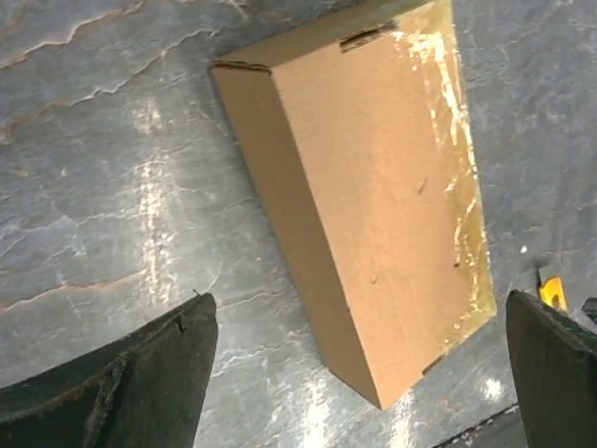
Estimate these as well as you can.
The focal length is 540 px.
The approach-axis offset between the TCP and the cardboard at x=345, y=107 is 0.091 m.
